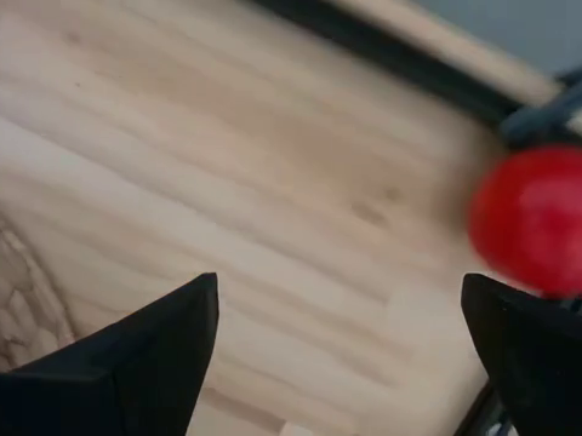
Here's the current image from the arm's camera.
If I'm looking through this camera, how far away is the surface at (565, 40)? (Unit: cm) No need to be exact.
24
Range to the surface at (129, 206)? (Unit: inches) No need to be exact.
11
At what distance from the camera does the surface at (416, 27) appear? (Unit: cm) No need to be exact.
24
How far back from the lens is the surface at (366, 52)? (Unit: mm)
247
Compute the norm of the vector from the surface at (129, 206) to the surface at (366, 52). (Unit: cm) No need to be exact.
19
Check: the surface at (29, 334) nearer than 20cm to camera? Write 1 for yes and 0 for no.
0
